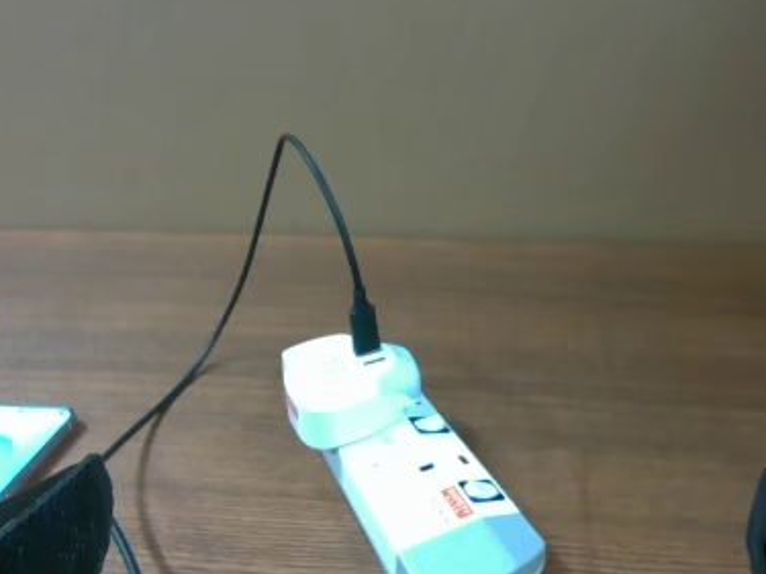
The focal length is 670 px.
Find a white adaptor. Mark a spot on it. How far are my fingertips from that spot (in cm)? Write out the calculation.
Where the fingertips would meet: pixel (429, 498), depth ≈ 9.5 cm
White adaptor: pixel (458, 542), depth ≈ 28.5 cm
Forward = object depth - fingertip depth = 28.5 - 9.5 = 19.0 cm
Right of the fingertips ≈ 1.2 cm
Down from the fingertips ≈ 8.9 cm
Total distance = √(forward² + right² + down²) = √(19.0² + 1.2² + 8.9²) = 21.0 cm
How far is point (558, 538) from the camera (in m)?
0.32
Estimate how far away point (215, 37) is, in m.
0.57
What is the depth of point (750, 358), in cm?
45.6
